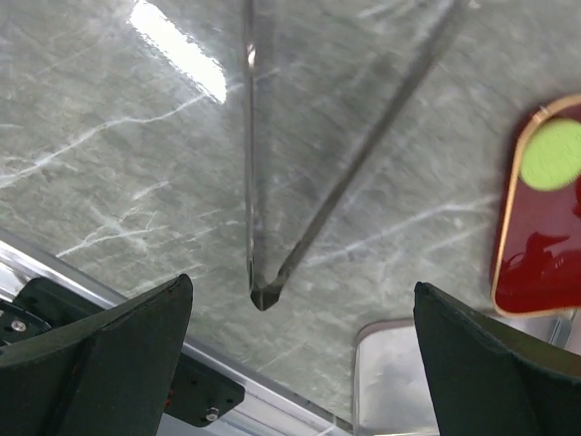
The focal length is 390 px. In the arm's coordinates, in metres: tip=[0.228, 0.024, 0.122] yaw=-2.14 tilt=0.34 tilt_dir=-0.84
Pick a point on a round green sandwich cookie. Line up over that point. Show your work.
Round green sandwich cookie: at (555, 154)
Spot straight below the gripper: (292, 173)
Gap right in the picture: about 0.163 m
Gap up in the picture: about 0.015 m
Picture right, in the arm's axes = (cos(yaw), sin(yaw)) = (cos(-2.14), sin(-2.14)) = (-0.539, -0.842)
Picture up, in the arm's axes = (-sin(yaw), cos(yaw)) = (0.842, -0.539)
Move = gap right * picture right + gap up * picture up = 0.163 * (-0.539, -0.842) + 0.015 * (0.842, -0.539) = (-0.075, -0.145) m
Goal = tip + move = (0.228, 0.024) + (-0.075, -0.145) = (0.153, -0.121) m
Distance to move = sqrt((-0.075)^2 + (-0.145)^2) = 0.163 m
Lined up already (within 0.02 m)? 0.163 >= 0.02, so no
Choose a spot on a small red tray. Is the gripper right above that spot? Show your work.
Small red tray: at (553, 266)
Spot straight below the gripper: (292, 173)
Gap right in the picture: about 0.199 m
Gap up in the picture: about -0.078 m
Picture right, in the arm's axes = (cos(yaw), sin(yaw)) = (cos(-2.14), sin(-2.14)) = (-0.539, -0.842)
Picture up, in the arm's axes = (-sin(yaw), cos(yaw)) = (0.842, -0.539)
Move = gap right * picture right + gap up * picture up = 0.199 * (-0.539, -0.842) + (-0.078) * (0.842, -0.539) = (-0.173, -0.126) m
Goal = tip + move = (0.228, 0.024) + (-0.173, -0.126) = (0.055, -0.102) m
Distance to move = sqrt((-0.173)^2 + (-0.126)^2) = 0.214 m
Lined up (within 0.02 m)? 0.214 >= 0.02, so no
